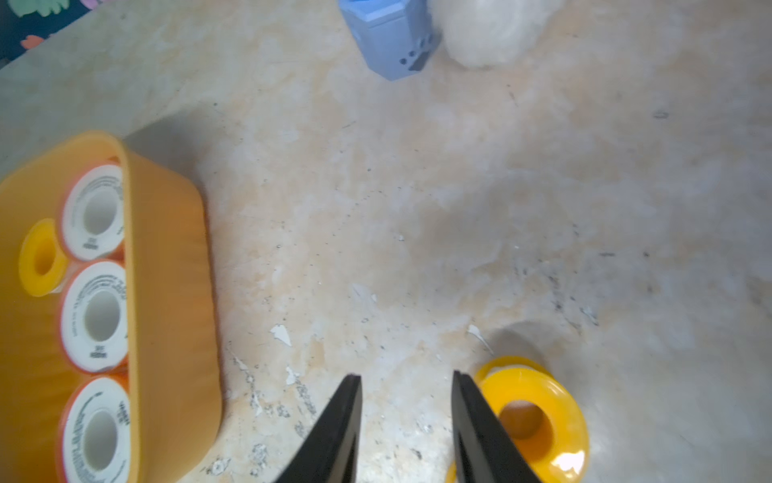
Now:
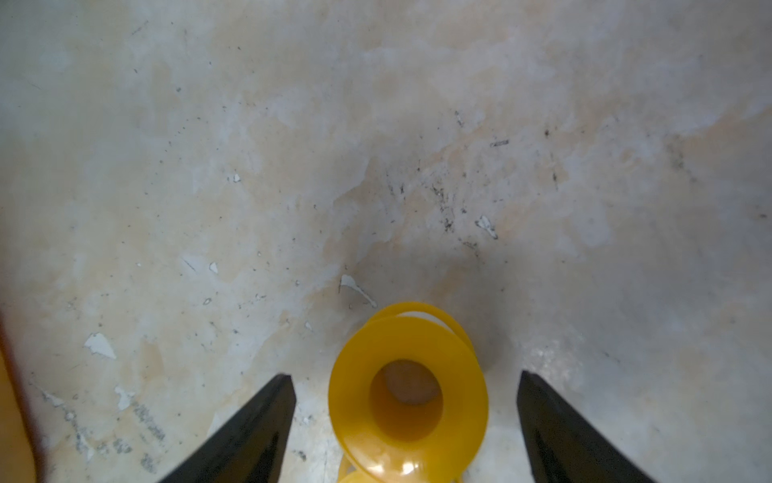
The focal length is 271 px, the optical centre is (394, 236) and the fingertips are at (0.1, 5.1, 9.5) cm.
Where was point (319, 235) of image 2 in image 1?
[456, 291]
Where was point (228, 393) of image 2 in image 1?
[369, 392]
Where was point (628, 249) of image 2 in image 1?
[708, 358]
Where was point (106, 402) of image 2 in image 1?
[278, 376]
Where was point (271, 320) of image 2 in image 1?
[411, 345]
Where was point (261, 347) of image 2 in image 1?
[399, 364]
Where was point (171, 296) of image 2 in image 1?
[339, 311]
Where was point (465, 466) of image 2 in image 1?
out of view
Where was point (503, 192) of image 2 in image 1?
[605, 291]
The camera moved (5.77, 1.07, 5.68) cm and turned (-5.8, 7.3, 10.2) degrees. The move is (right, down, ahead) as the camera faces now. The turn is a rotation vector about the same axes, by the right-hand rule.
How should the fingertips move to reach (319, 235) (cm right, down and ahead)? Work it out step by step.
In image 1: (456, 291)
Lens distortion: small
With the camera's turn undone = (456, 291) rotated by (5.8, -7.3, -10.2) degrees = (426, 254)
Shift in x = 426 - 319 = 107 px
Pixels from centre = 426 - 394 = 32 px
Depth = (focal length · move right - pixels from centre · move ahead) / shift = (271 · 5.77 - 32 · 5.68) / 107 = (1563.67 - 181.76) / 107 = 1381.91 / 107 = 12.9 cm
Right of the camera = (x - centre x) · depth / focal length = (319 - 394) · 12.9 / 271 = -3.6 cm
Down from the camera = (y - centre y) · depth / focal length = (235 - 236) · 12.9 / 271 = 0.0 cm
Offset = (right, down, depth) - fingertips = (-3.6, 0.0, 12.9) - (0.1, 5.1, 9.5) = (-3.7, -5.1, 3.4) cm
Would closing now pinch that exact spot? no
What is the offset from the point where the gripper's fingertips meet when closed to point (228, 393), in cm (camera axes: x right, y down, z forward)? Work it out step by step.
In image 1: (369, 392)
Lens distortion: small
With the camera's turn undone = (369, 392) rotated by (5.8, -7.3, -10.2) degrees = (361, 364)
Shift in x = 361 - 228 = 133 px
Pixels from centre = 361 - 394 = -33 px
Depth = (focal length · move right - pixels from centre · move ahead) / shift = (271 · 5.77 - (-33) · 5.68) / 133 = (1563.67 - (-187.44)) / 133 = 1751.11 / 133 = 13.2 cm
Right of the camera ≈ -8.1 cm
Down from the camera ≈ 7.2 cm
Offset = (right, down, depth) - fingertips = (-8.1, 7.2, 13.2) - (0.1, 5.1, 9.5) = (-8.2, 2.1, 3.7) cm
Would closing now pinch that exact spot? no
